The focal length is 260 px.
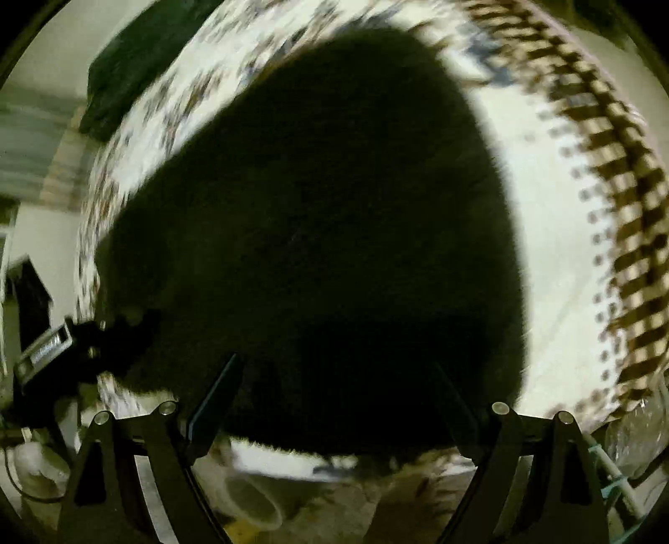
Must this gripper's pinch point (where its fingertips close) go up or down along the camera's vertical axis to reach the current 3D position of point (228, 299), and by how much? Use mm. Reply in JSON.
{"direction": "up", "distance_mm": 28}

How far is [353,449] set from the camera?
104mm

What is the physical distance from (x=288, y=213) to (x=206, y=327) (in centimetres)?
7.8

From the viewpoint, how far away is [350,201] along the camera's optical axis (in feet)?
0.342

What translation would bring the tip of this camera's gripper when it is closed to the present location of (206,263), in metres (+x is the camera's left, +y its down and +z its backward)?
(0.071, -0.047, -0.001)

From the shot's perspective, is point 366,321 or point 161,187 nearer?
point 366,321

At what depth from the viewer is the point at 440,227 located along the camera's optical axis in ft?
0.303

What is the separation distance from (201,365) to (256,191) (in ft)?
0.343

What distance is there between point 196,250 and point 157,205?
0.064 metres

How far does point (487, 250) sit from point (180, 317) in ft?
0.550

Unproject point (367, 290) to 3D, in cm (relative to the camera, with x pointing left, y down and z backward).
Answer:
(-1.4, 0.3, -10.4)

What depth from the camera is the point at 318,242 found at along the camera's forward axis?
109mm

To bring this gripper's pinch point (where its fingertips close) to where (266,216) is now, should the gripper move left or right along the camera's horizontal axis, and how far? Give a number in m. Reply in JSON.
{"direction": "left", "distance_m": 0.033}

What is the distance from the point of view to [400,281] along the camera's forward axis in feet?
0.325

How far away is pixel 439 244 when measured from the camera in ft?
0.305

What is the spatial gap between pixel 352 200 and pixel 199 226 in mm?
91

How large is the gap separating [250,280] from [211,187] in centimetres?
6.3

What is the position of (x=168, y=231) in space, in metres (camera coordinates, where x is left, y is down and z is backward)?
(0.109, -0.034, -0.143)

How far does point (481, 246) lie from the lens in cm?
8.7

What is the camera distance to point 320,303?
0.111m

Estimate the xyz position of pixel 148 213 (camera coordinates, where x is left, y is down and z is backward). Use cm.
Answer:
(14.0, -5.3, -15.2)

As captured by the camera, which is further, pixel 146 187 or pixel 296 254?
pixel 146 187

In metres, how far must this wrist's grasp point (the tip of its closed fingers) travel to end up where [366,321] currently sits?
0.035

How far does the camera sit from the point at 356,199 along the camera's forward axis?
103 mm
